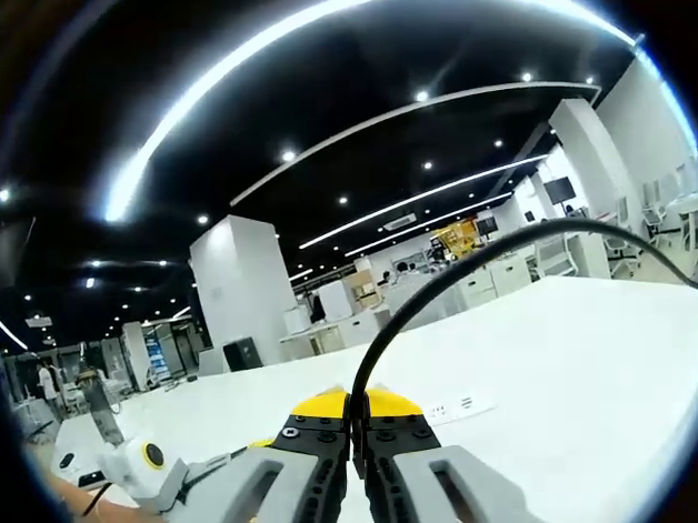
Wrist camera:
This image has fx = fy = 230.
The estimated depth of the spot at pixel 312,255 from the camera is 5.4 m.
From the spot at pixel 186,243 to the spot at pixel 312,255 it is 2.9 m.
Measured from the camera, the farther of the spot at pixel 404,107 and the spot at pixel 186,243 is the spot at pixel 186,243.
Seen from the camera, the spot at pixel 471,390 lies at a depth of 0.3 m.
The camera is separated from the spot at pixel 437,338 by 0.6 m.
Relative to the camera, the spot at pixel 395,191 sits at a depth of 4.9 m.
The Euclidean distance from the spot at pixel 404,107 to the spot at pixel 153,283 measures 5.8 m.
